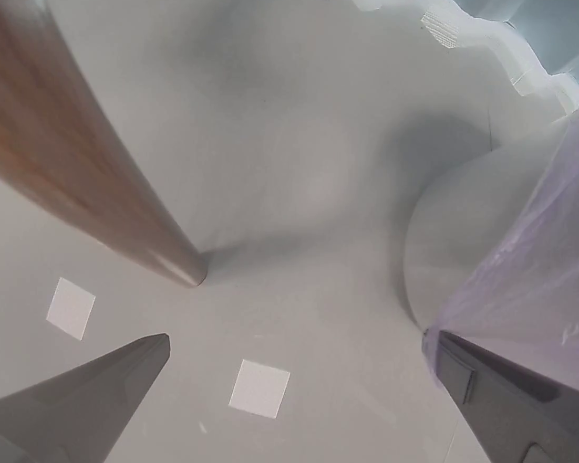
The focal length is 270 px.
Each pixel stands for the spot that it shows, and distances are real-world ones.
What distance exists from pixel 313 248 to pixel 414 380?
17.4 cm

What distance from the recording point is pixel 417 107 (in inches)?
12.04

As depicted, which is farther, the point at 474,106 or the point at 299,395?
the point at 474,106

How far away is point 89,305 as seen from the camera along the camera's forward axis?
226mm

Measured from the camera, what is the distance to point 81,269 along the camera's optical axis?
9.20 inches

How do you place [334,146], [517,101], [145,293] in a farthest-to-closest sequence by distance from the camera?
[517,101]
[334,146]
[145,293]

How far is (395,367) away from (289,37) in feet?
1.338

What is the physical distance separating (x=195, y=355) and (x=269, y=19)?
41.2 centimetres

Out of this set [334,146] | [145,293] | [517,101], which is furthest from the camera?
[517,101]

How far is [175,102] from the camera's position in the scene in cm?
26.2

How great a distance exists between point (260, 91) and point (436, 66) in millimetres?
273

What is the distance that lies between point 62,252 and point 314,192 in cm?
27.2

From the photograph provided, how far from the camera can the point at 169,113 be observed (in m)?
0.259

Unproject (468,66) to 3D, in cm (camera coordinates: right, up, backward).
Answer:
(29.9, 26.7, -34.9)

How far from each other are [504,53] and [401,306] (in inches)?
21.85

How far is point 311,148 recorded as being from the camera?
0.897 feet

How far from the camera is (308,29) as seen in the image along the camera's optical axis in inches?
12.22

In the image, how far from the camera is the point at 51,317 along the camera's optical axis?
0.219 m

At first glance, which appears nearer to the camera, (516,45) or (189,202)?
(189,202)

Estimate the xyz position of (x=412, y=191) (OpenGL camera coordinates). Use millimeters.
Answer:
(135, 42, -280)

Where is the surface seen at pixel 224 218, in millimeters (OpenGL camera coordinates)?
(-60, 12, -248)

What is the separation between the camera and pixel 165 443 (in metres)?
0.208

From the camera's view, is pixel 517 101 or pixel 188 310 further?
pixel 517 101
